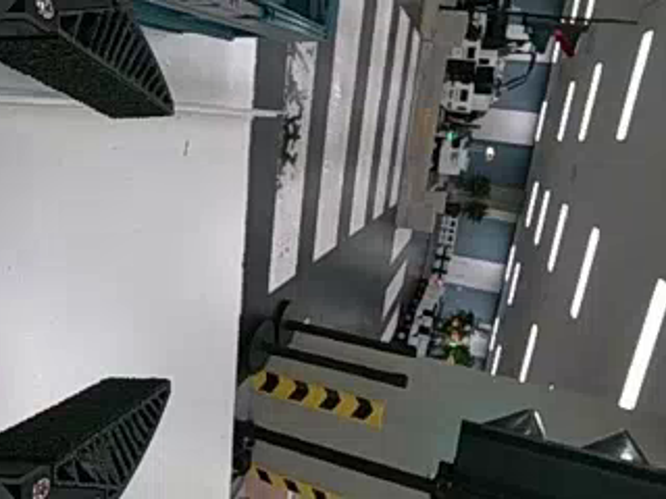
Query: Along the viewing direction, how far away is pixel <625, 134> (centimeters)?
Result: 538.6
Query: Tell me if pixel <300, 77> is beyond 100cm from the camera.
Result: Yes.
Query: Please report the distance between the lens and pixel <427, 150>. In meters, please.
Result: 7.266
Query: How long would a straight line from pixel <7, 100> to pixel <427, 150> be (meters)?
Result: 7.347
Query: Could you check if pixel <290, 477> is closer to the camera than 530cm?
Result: Yes.
